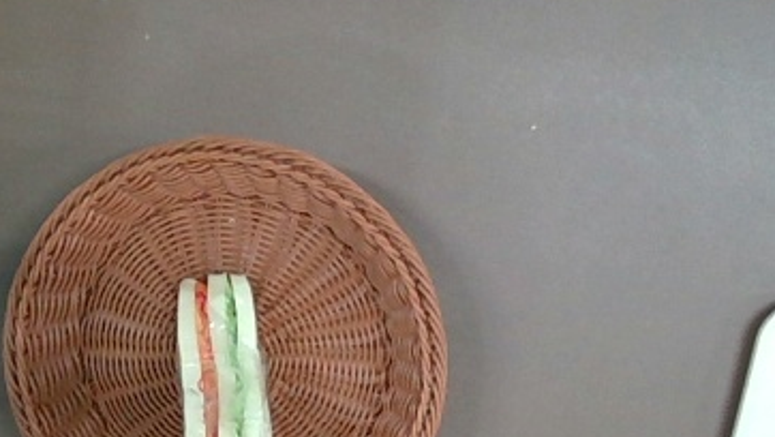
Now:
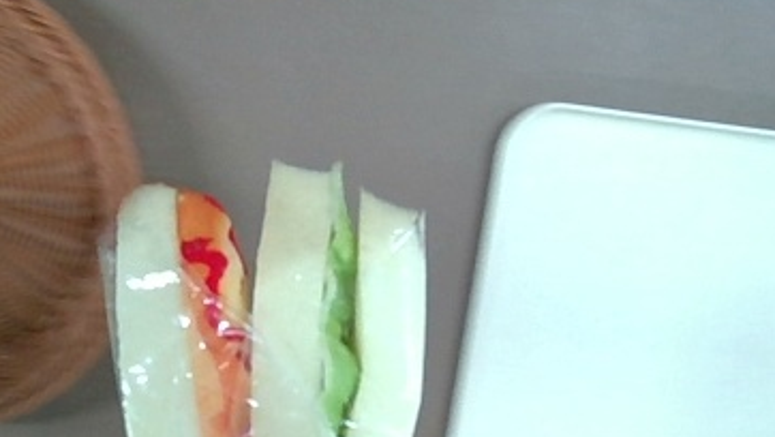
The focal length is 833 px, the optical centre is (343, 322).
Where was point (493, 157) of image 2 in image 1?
[752, 346]
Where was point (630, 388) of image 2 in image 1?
out of view
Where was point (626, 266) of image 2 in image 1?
out of view
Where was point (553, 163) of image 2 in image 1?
out of view
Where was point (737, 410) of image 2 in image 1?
out of view
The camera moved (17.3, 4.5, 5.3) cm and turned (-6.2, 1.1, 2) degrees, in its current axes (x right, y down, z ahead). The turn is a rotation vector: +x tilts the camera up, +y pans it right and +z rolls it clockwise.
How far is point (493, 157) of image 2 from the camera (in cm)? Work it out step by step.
Match in image 1: (752, 346)
Lens distortion: small
With the camera's turn undone = (752, 346) rotated by (6.2, -1.1, -2) degrees = (733, 242)
Disparity in x = 733 - 493 = 240 px
Pixels from centre = 733 - 343 = 390 px
Depth = (focal length * move right - pixels from centre * move ahead) / disparity = (833 * 17.3 - 390 * 5.3) / 240 = (14410.9 - 2067) / 240 = 12343.9 / 240 = 51.4 cm
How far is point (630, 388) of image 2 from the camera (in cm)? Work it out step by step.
Match in image 1: out of view, so can't triangulate
Depth by eye ~ 55.9 cm
